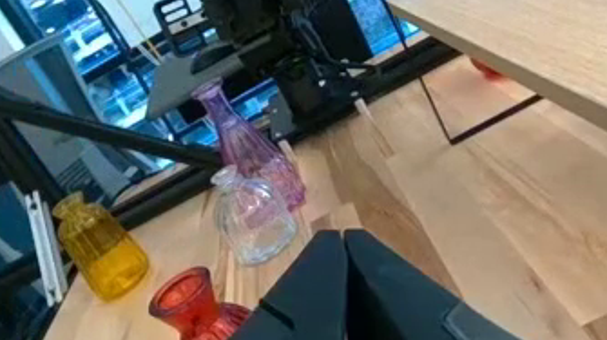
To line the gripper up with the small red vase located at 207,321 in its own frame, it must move 13.5 cm down.
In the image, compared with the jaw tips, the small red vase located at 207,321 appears lower.
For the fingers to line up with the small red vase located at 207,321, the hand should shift 5.4 cm left.
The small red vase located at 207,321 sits 30.9 cm from the camera.
